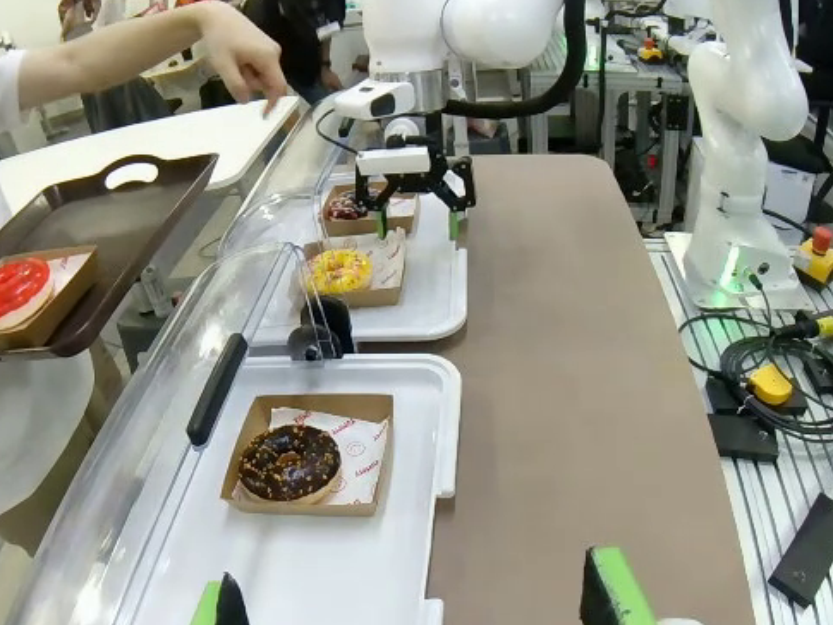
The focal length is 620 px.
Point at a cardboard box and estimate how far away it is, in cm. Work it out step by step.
Position in the image: (364, 406)
Opposite edges: (231, 455), (390, 455)
Size in the image = 390 - 231 = 159 px
Actual size: about 14.9 cm
Depth = focal length * actual size / size in the image = 620 * 14.9 / 159 = 58.1 cm
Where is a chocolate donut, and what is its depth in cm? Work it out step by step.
Position in the image: (292, 464)
Opposite edges: (241, 459), (339, 467)
Size in the image = sqrt((339 - 241)^2 + (467 - 459)^2) = 98 px
Actual size: about 9.0 cm
Depth = focal length * actual size / size in the image = 620 * 9.0 / 98 = 56.9 cm
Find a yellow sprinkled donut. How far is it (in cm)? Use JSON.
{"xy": [337, 272], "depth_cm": 77.3}
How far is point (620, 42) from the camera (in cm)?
215.8
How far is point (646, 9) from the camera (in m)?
2.31
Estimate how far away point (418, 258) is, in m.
0.81
